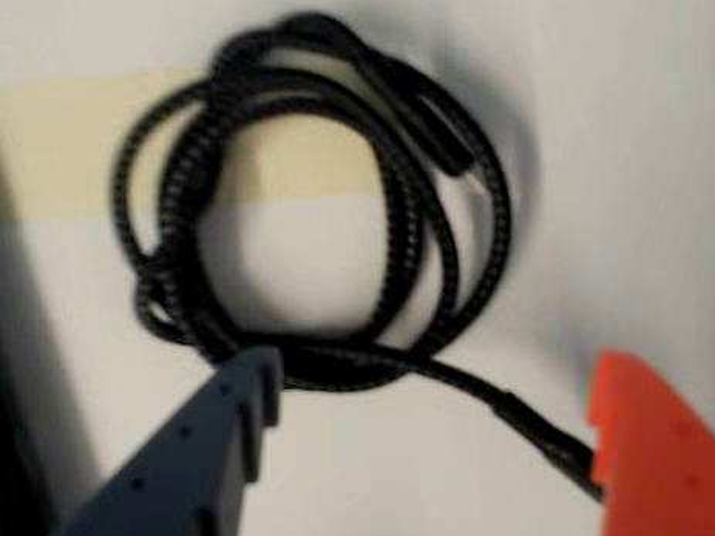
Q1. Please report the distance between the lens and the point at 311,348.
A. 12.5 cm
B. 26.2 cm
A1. B

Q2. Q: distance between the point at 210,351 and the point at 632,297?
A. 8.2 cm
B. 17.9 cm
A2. A

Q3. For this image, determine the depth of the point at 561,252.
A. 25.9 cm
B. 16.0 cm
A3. A

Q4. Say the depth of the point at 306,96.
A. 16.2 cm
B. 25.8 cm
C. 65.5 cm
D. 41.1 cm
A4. B

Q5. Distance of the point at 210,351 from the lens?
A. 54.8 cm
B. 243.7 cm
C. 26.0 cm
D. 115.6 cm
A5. C

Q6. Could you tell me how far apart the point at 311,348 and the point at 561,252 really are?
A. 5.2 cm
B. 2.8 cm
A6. A

